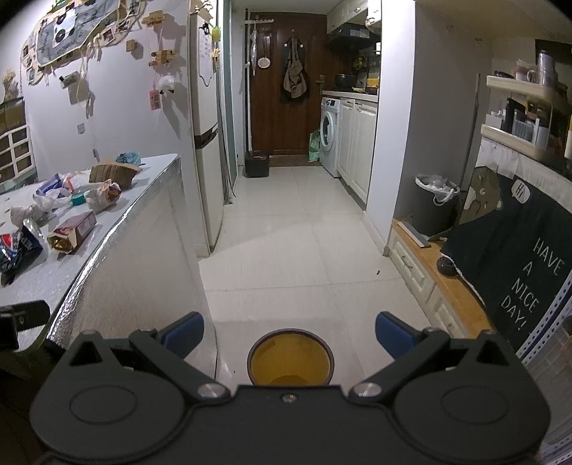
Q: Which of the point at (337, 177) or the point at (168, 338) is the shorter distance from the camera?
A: The point at (168, 338)
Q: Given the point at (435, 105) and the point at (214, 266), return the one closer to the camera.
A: The point at (435, 105)
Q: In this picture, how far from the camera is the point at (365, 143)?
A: Approx. 1.810 m
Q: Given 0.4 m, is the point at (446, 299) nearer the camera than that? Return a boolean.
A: False
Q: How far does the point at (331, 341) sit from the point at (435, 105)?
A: Approx. 1.252 m
